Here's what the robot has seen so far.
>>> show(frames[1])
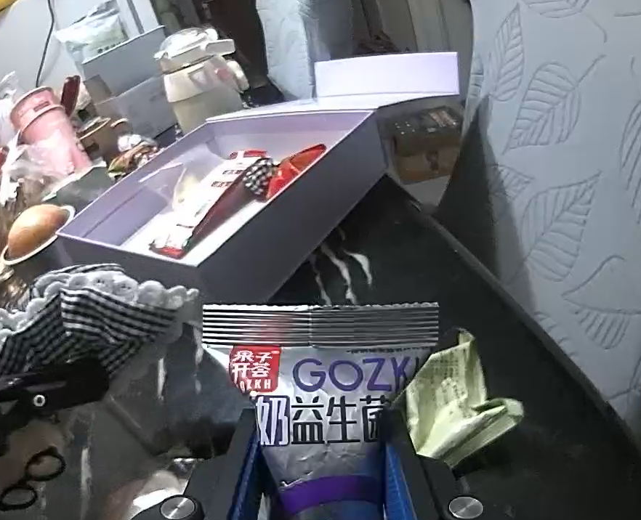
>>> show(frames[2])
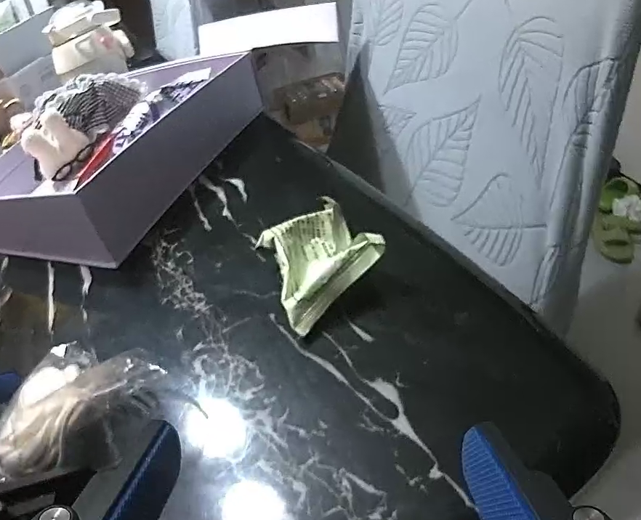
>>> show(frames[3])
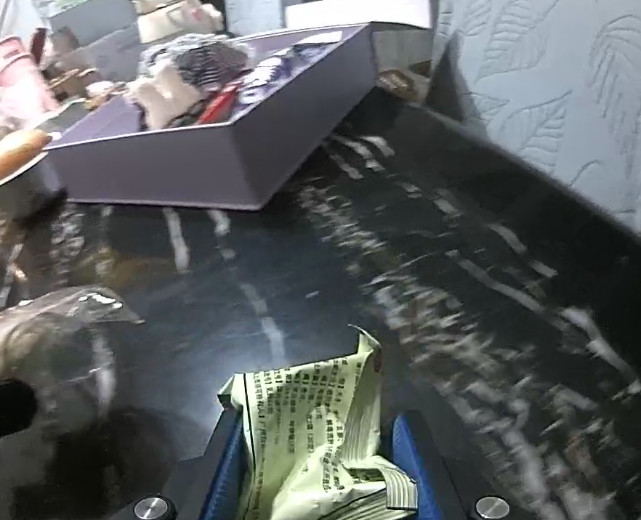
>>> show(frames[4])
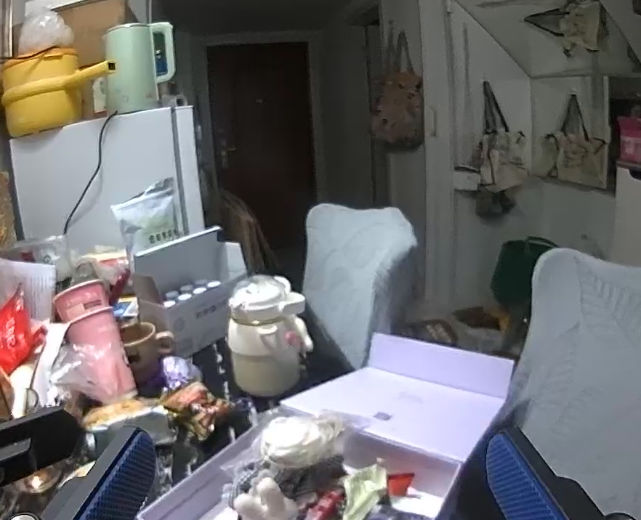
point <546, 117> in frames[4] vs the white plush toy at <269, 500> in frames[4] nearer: white plush toy at <269, 500> in frames[4]
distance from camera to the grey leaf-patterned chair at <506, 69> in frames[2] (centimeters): 40.4
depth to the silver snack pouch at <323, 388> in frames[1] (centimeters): 10.9
